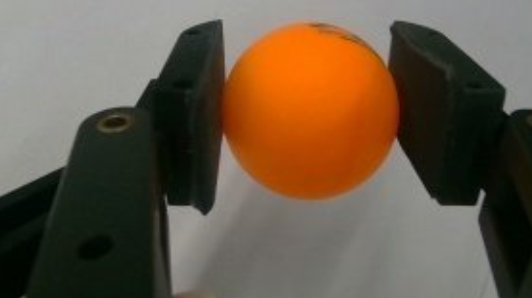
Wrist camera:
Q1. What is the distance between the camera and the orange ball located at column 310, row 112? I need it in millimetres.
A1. roughly 82 mm

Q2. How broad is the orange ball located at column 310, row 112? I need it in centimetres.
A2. roughly 3.9 cm

